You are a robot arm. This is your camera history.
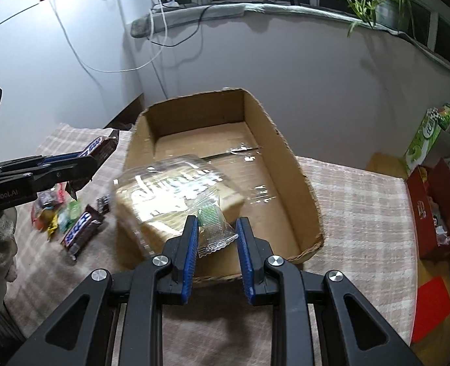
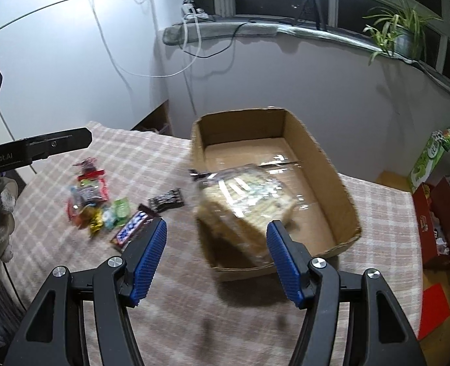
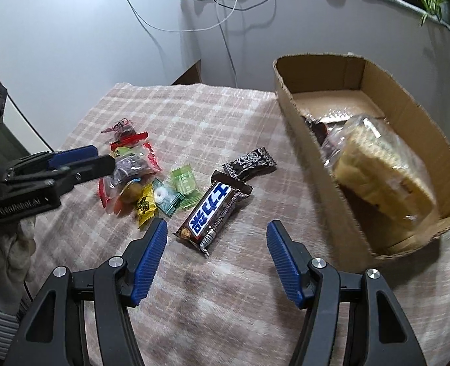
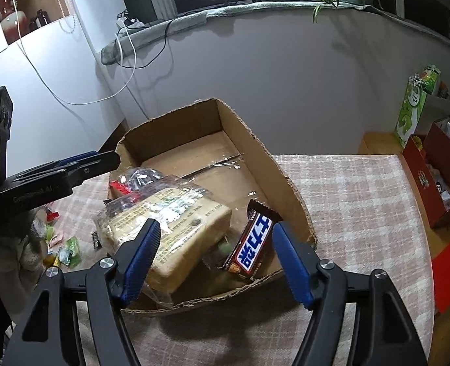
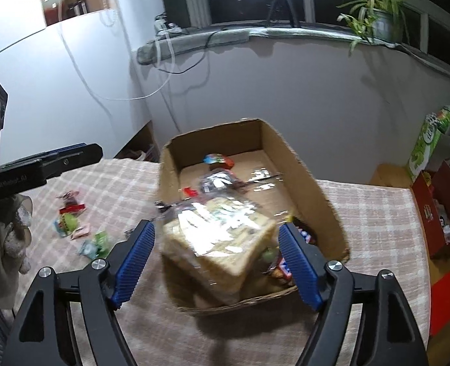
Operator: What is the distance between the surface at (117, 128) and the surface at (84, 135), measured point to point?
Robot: 15.0 cm
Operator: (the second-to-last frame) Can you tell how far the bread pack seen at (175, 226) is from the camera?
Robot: 15.3 cm
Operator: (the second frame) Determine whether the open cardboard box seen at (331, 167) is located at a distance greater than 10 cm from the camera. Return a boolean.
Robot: true
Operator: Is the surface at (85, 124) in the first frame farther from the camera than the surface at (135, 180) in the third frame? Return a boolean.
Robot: true
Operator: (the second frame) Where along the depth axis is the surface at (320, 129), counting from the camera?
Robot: 63.9 cm
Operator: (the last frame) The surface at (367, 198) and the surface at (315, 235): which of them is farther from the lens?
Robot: the surface at (367, 198)
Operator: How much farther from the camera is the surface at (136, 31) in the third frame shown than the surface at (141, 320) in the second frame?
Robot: 21.3 cm
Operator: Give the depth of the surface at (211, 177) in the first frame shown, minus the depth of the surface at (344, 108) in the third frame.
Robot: -4.3 cm
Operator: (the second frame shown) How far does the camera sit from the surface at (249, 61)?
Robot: 56.6 cm
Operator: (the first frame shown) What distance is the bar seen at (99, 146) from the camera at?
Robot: 15.5 cm
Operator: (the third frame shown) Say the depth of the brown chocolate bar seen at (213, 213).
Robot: 16.6 cm
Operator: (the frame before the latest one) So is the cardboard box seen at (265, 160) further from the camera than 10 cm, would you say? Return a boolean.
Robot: true
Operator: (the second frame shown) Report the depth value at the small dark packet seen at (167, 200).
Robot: 27.4 cm
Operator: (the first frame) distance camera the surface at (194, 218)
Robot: 11.8 cm
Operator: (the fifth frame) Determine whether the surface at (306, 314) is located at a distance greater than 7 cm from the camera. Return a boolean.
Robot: true
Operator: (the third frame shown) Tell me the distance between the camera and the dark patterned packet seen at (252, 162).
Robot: 19.9 cm
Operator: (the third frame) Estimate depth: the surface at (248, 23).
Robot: 48.5 cm
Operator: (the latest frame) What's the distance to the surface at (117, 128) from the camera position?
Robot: 62.6 cm
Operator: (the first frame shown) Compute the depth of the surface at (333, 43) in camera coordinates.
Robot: 38.9 cm
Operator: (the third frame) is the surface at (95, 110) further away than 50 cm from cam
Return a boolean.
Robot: false
